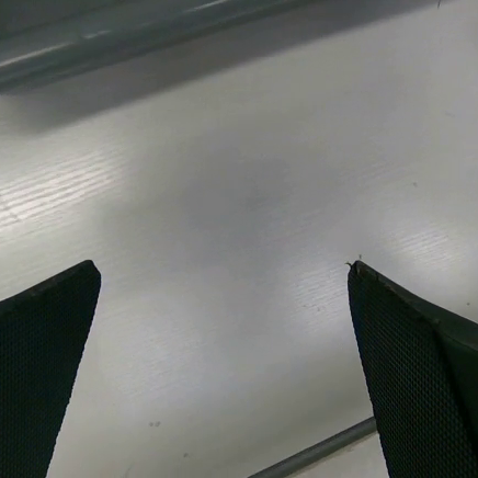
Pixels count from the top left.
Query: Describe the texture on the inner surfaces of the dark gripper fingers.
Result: They have a fine, grid-like texture of small repeated bumps or dimples.
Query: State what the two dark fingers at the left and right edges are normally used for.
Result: They are normally used for gripping and holding objects.
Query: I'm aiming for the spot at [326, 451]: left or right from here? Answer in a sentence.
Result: Relative to my fingers, the spot at [326, 451] is on my right.
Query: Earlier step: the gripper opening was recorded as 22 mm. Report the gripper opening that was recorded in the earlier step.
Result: The gripper opening was recorded as 22 mm.
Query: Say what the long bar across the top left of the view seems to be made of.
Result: Painted metal or plastic
